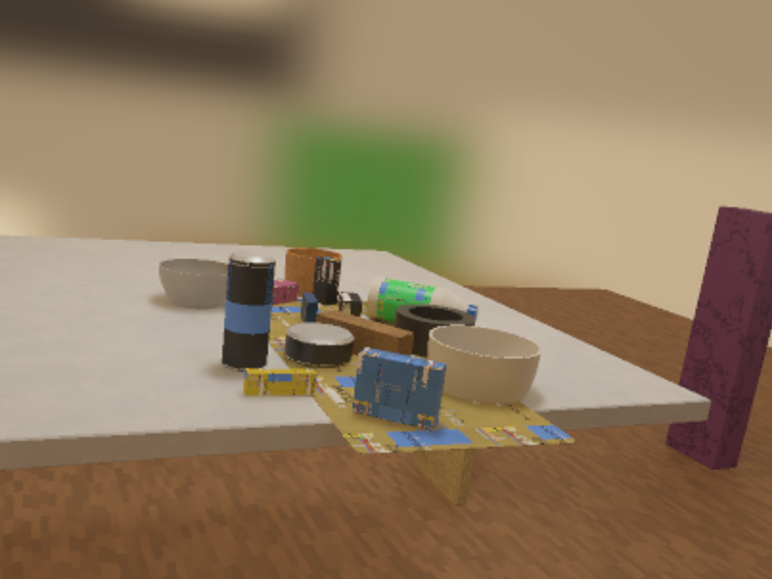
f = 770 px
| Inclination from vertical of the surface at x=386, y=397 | 0 degrees |
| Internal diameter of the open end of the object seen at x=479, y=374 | 5.1 in |
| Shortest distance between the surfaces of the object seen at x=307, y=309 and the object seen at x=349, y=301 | 2.2 in |
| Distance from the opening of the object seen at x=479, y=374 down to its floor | 2.1 in |
